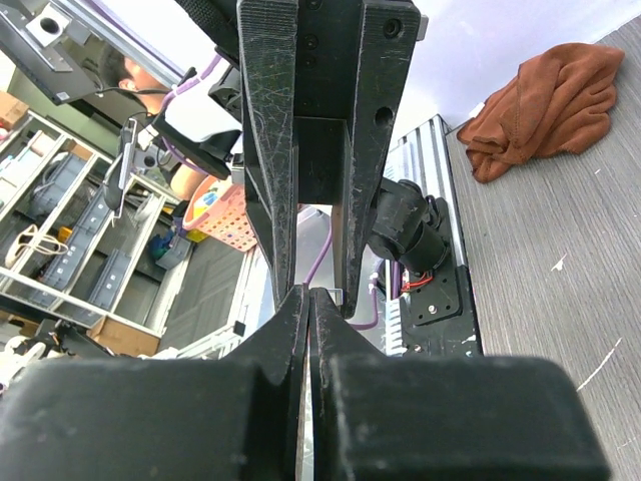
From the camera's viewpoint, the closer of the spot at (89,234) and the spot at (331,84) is the spot at (331,84).
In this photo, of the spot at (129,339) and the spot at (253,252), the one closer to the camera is the spot at (253,252).
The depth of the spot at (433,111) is 0.721 m.
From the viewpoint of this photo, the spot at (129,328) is 3.288 m away.
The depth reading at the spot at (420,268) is 0.527 m.
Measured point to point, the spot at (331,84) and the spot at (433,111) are 0.614 m apart.
